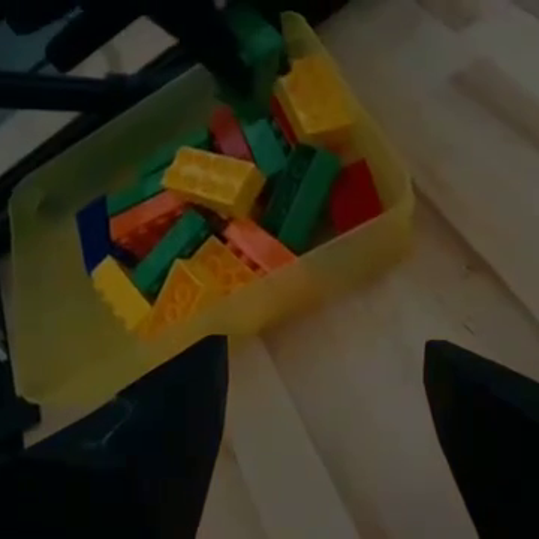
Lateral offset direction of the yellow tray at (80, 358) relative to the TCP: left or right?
left
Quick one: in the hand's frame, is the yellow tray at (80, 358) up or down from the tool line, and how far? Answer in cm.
11.2 down
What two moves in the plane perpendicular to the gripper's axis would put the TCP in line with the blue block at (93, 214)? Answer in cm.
16.1 to the left and 3.5 down
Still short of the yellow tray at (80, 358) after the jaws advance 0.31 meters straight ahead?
no
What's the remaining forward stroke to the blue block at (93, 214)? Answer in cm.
27.3
